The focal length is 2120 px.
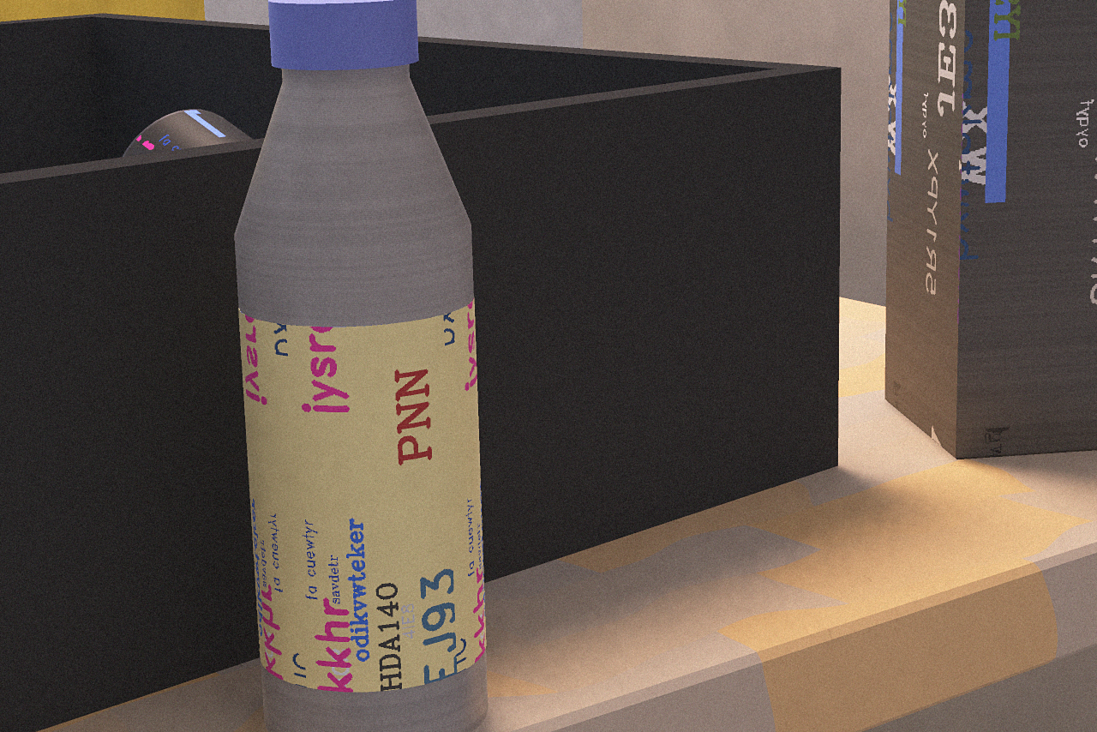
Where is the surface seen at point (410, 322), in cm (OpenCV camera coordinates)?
(-2.8, -0.9, 42.5)

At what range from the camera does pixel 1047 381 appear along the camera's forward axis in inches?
25.30

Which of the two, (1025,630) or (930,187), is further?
(930,187)

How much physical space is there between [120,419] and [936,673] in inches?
8.42

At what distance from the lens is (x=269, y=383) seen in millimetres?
432

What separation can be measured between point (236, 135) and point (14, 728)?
0.981 ft

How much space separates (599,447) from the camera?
0.570 m

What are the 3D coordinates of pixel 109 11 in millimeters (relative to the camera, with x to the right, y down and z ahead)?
(-262, -211, 1267)

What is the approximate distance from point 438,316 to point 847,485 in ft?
0.744

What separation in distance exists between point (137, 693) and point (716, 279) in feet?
0.670

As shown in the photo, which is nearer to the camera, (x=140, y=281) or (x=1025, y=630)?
(x=140, y=281)

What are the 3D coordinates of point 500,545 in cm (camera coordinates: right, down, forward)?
(-1.3, 4.7, 55.0)

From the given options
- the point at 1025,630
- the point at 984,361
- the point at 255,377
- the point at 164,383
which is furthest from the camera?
the point at 984,361

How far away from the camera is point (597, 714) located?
468mm

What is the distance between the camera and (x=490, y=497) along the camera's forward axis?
0.545 m

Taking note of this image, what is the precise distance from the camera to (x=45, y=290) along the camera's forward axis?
0.447 meters

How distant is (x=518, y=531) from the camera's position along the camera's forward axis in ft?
1.817

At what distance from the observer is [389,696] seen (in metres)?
0.441

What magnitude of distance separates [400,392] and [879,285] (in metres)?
0.585

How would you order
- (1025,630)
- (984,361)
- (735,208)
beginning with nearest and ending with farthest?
(1025,630) → (735,208) → (984,361)

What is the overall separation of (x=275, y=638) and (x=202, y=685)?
0.047 m

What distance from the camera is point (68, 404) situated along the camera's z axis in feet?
1.493
